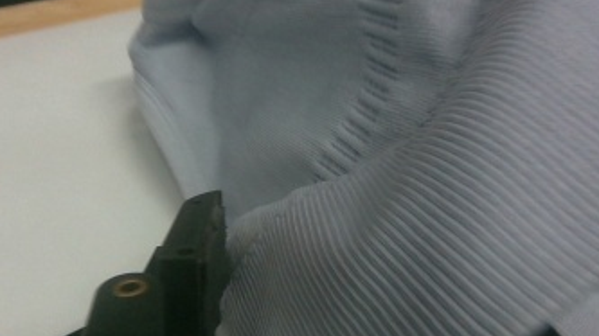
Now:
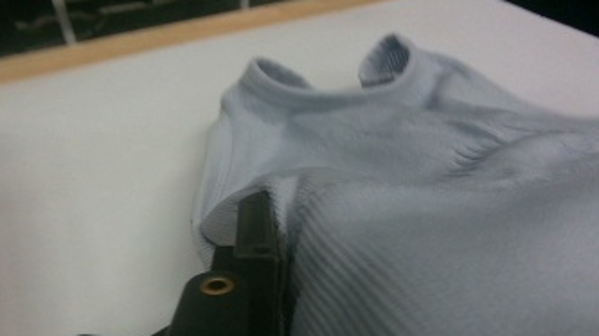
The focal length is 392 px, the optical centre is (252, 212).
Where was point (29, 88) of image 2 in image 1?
out of view
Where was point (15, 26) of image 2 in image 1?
out of view
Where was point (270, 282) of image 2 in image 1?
on the gripper
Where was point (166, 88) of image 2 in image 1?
out of view
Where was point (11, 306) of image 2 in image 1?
out of view
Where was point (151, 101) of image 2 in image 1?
out of view
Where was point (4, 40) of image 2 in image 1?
out of view
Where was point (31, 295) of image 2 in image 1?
out of view
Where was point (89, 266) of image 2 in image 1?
out of view
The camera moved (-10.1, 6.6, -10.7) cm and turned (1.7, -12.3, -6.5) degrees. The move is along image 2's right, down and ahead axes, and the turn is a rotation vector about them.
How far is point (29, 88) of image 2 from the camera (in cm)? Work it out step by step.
Same point in image 1: out of view, so can't triangulate
Depth by eye: about 33.3 cm
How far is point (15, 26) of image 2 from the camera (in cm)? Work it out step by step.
Same point in image 1: out of view, so can't triangulate
Depth by eye: about 155.2 cm
